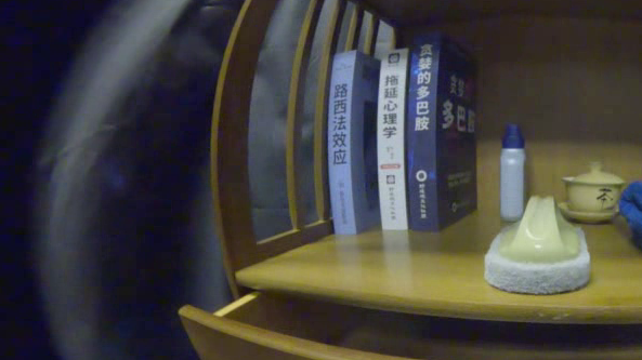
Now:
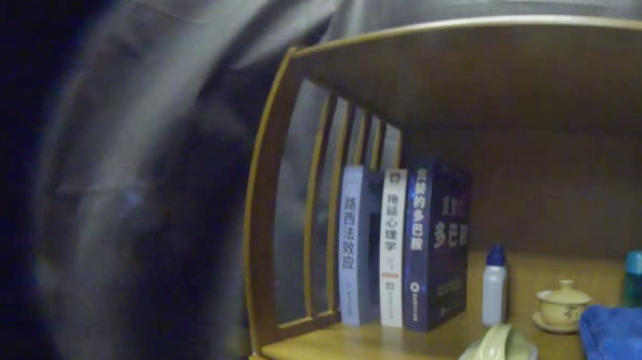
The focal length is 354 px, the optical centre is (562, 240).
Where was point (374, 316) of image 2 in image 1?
[372, 220]
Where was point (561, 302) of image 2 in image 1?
[593, 183]
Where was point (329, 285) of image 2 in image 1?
[318, 200]
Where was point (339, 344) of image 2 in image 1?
[332, 254]
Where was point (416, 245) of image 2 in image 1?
[421, 126]
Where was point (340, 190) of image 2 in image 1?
[329, 79]
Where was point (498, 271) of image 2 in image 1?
[516, 154]
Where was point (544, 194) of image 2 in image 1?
[559, 77]
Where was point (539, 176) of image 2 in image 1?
[553, 60]
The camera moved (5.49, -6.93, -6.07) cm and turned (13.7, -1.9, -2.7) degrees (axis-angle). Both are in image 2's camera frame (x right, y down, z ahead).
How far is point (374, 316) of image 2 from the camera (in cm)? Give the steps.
Same point in image 1: (372, 220)
Lens distortion: too large to triangulate
Estimated depth ≈ 45.9 cm
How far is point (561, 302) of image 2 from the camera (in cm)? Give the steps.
Same point in image 1: (593, 183)
Lens distortion: too large to triangulate
Estimated depth ≈ 48.0 cm
